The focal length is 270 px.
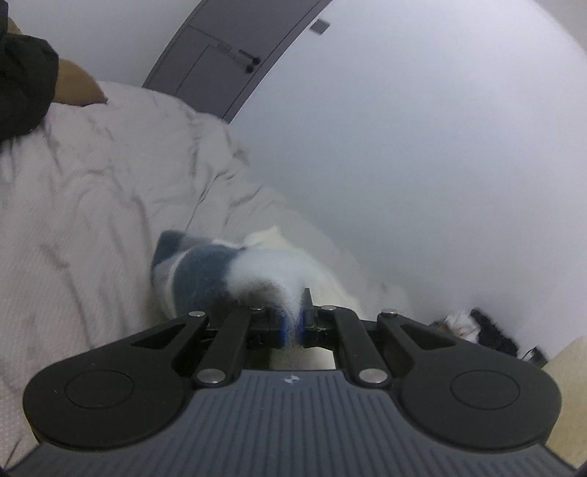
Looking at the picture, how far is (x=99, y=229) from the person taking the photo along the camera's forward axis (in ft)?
1.080

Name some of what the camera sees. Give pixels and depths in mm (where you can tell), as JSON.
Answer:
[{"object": "wrinkled pale grey cover", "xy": [92, 206], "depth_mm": 345}, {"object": "brown pillow", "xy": [77, 86]}]

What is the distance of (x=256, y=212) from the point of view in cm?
70.7

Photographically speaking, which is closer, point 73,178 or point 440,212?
point 73,178

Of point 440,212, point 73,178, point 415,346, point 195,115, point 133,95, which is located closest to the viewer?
point 415,346

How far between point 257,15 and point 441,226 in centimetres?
163.0

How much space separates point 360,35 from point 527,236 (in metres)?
1.397

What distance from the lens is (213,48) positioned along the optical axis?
1.384 metres

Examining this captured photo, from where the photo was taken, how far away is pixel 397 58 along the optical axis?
3.664ft

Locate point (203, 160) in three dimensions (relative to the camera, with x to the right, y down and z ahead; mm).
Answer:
(-248, -202, 685)

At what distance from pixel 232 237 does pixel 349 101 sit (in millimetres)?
1053

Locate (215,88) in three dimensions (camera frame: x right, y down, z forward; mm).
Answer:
(-484, -890, 1428)

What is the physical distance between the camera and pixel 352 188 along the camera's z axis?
1.311 meters

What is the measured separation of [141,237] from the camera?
38.0cm

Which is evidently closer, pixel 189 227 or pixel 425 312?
pixel 189 227

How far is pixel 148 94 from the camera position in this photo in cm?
81.4

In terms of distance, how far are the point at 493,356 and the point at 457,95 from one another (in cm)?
146.4

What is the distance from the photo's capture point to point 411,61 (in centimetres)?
109.9
